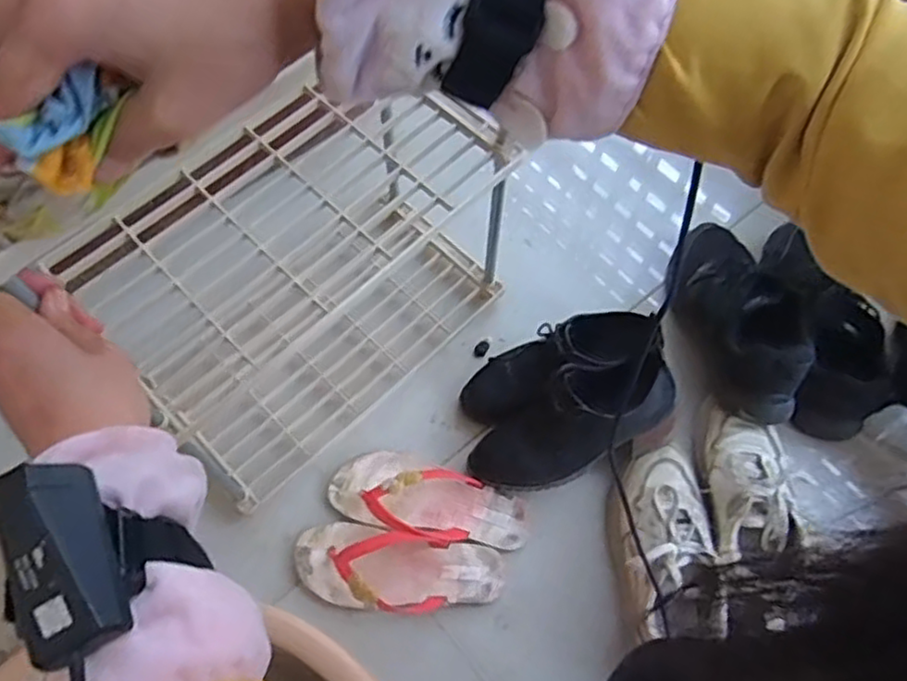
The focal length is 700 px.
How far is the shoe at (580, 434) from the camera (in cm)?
77.7
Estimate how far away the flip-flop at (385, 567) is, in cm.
75.0
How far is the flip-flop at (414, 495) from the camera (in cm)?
78.4
